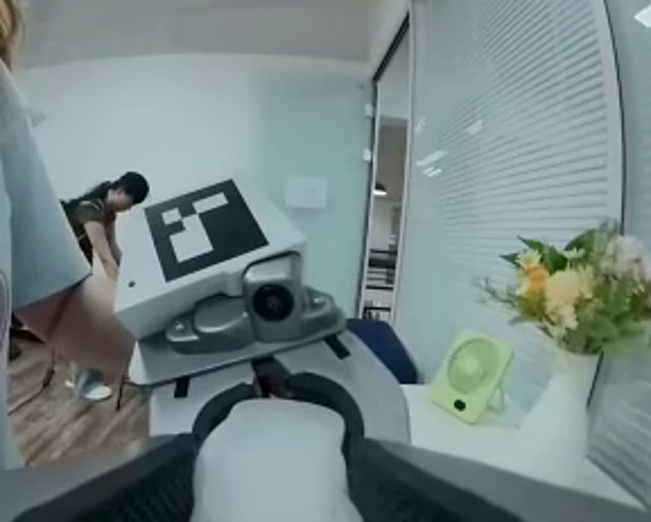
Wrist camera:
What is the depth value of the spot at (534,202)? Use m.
0.7

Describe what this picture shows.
A gripper-mounted camera view of an office-like room shows a device with a black-and-white square marker, a green fan and a vase of flowers on a white surface, and people off to the left.

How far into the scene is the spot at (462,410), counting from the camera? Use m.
0.6

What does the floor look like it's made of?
The floor looks like it's made of wood.

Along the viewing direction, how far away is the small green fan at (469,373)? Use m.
0.6

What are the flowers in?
A white vase

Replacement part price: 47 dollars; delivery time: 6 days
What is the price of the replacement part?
47 dollars

